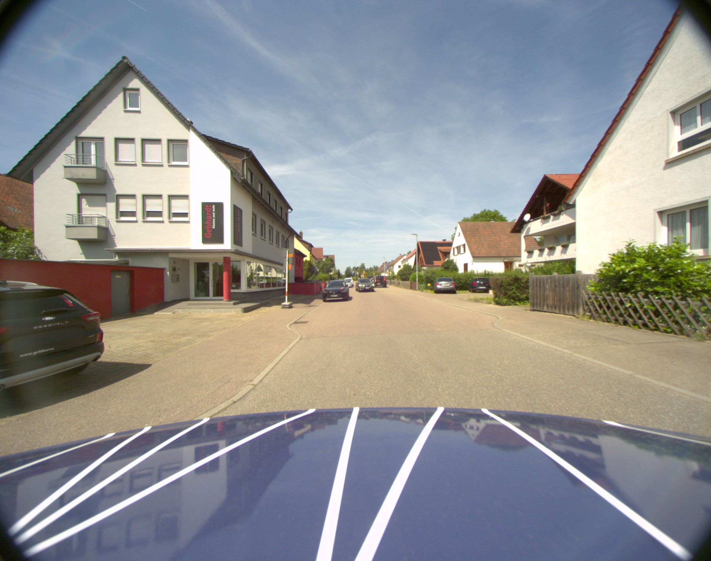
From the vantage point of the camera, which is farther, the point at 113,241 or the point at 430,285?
the point at 430,285

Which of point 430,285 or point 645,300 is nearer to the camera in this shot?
point 645,300

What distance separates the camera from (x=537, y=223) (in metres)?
22.8

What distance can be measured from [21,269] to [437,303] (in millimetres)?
17255

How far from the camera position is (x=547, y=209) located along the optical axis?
22.0m

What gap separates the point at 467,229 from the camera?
34481 mm

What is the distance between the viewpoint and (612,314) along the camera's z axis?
659 cm

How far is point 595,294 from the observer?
23.7 feet

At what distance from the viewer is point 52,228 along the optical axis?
476 inches

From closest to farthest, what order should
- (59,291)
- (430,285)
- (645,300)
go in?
(645,300)
(59,291)
(430,285)

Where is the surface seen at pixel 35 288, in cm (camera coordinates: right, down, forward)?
(-996, 17, 774)

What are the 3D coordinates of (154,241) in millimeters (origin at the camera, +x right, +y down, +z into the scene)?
(-10001, -2050, 12306)

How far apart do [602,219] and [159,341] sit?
14.9 m

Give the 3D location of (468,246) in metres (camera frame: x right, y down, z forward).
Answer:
(14.65, -4.87, 32.87)

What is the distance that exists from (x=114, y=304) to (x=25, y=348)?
899 centimetres

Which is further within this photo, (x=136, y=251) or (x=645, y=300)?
(x=136, y=251)

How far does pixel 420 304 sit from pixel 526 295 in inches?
214

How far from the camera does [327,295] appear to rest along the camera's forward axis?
1725cm

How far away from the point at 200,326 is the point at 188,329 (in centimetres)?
42

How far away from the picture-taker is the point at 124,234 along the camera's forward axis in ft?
40.2

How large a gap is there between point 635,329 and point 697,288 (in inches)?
54.2

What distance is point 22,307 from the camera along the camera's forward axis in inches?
137

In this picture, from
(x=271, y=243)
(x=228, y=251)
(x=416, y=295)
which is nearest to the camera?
(x=228, y=251)
